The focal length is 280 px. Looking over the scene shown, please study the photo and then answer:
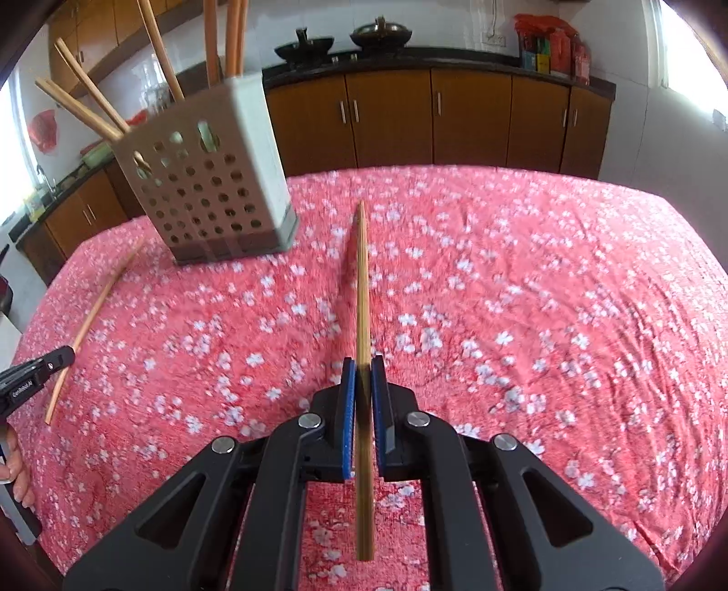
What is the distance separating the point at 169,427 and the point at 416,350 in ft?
0.511

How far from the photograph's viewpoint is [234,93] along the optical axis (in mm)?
124

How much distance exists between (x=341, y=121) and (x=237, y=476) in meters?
1.342

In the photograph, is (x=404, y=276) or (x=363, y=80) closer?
(x=404, y=276)

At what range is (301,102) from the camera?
1.017 m

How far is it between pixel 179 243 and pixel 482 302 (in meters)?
0.257

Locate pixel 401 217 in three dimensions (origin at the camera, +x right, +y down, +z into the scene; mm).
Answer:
(34, -69, 241)

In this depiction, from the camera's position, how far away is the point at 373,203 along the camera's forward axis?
0.858ft

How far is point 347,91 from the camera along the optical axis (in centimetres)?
99.4

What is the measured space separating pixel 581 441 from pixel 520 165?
62.25 inches

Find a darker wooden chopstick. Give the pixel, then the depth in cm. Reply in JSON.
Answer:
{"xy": [362, 282], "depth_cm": 16.3}

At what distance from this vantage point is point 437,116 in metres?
1.085

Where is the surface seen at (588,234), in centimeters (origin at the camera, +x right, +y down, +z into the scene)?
(22.2, -6.0, 20.7)

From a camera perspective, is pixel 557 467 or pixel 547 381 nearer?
pixel 557 467

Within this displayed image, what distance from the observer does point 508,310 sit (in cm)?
16.0

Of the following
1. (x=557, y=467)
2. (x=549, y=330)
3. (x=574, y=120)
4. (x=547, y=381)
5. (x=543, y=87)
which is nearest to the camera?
(x=557, y=467)

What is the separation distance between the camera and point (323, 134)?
1.144 m

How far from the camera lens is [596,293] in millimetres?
158

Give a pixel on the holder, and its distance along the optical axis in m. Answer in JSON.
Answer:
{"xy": [214, 182], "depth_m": 0.173}
